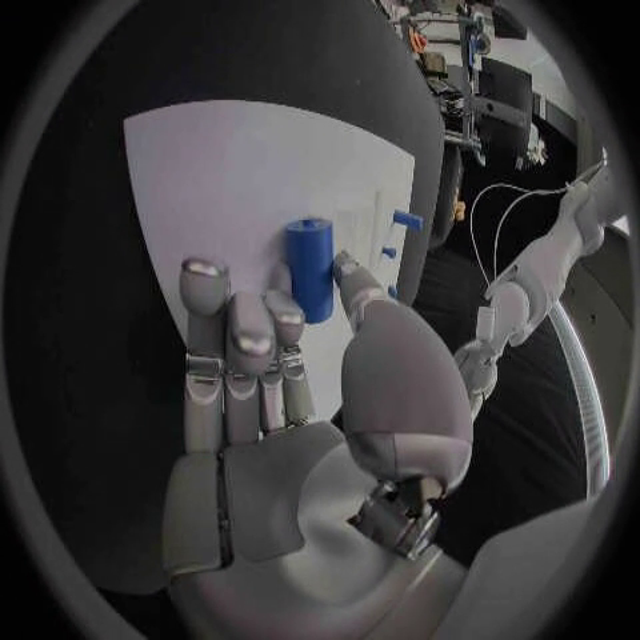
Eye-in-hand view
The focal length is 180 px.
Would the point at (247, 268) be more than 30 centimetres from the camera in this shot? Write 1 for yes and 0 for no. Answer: 0
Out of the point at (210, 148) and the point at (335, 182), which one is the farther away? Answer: the point at (335, 182)
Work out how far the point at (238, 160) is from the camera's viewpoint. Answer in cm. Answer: 7.9 centimetres
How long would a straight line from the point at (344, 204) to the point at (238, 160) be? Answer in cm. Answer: 10.6 centimetres
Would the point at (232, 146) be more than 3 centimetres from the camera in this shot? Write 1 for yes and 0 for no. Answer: 1
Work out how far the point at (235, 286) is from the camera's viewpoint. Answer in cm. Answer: 10.7 centimetres
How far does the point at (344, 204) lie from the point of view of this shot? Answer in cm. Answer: 15.5 centimetres
